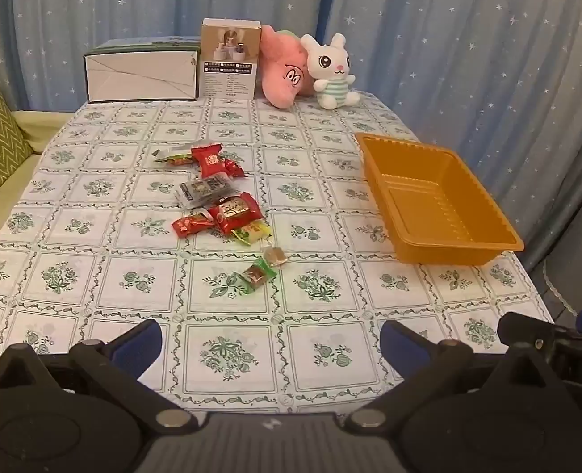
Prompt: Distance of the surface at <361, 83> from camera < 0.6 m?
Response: nope

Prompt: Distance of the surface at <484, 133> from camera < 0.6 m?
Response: nope

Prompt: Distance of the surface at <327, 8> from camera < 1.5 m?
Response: yep

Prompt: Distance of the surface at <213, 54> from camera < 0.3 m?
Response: nope

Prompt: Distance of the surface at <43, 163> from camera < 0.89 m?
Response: yep

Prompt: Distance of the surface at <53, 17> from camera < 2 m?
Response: yep

